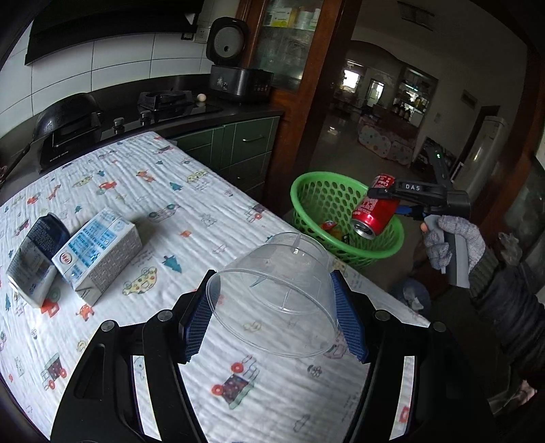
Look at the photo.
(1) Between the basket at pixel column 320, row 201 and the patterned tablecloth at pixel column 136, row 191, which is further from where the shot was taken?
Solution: basket
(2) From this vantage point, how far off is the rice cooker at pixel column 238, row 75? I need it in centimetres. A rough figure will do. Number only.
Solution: 81
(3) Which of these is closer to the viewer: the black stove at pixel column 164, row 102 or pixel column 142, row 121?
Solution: pixel column 142, row 121
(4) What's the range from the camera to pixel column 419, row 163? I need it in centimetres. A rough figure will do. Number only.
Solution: 336
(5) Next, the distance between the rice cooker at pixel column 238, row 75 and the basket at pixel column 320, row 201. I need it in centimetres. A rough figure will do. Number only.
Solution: 74
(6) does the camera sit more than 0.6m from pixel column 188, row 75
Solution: yes
